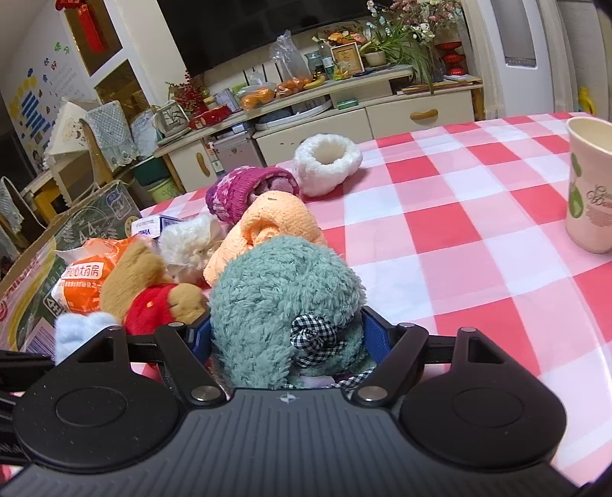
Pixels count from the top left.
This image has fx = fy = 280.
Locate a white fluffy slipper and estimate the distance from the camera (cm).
<327, 161>, 29 cm

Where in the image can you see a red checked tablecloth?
<459, 237>

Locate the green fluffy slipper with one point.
<283, 291>

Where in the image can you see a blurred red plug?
I don't see the blurred red plug anywhere in the frame.

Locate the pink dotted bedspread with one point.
There isn't a pink dotted bedspread in this view.

